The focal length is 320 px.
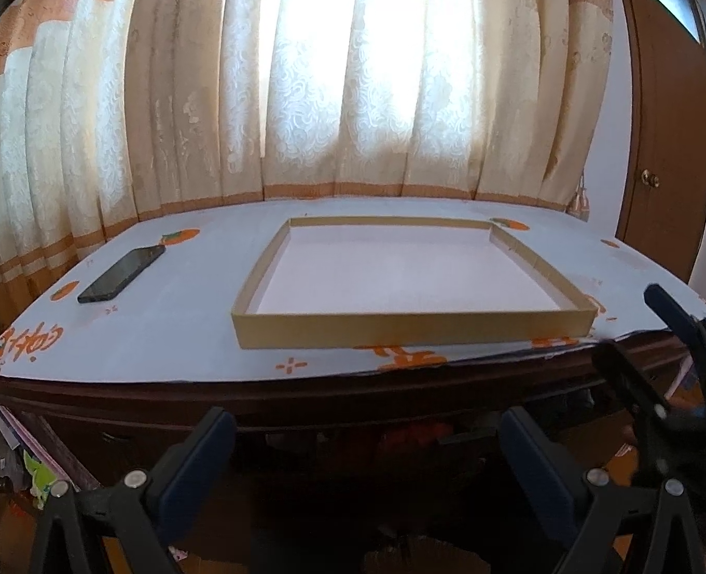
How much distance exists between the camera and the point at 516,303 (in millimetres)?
280

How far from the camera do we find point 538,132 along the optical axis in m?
0.618

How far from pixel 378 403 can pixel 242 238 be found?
0.352m

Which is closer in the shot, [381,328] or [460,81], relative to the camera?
[381,328]

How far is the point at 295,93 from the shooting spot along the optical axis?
558 mm

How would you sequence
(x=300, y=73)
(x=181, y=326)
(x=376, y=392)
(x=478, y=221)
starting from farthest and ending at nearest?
(x=300, y=73) → (x=478, y=221) → (x=181, y=326) → (x=376, y=392)

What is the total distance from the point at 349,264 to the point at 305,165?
1.305 feet

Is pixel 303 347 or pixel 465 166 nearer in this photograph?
pixel 303 347

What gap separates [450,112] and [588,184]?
52.9 centimetres

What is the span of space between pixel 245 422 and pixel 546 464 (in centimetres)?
18.8

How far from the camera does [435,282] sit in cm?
31.5

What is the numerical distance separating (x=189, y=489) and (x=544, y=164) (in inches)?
35.09

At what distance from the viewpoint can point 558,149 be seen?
646 millimetres

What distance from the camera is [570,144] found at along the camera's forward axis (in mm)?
630

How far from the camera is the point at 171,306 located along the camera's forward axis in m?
0.279

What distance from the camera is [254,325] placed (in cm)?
21.2

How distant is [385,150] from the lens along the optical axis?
0.656m

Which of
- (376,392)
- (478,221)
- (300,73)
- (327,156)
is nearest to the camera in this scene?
(376,392)

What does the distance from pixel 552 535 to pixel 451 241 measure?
0.404 metres

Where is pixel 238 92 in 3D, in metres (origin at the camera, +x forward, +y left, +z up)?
(0.535, 0.236, 0.406)

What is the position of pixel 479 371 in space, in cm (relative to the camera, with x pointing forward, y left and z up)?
(19.8, -8.6, -5.6)

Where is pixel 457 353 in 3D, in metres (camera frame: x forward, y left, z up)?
(0.208, -0.072, -0.045)

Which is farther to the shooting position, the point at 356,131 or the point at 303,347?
the point at 356,131
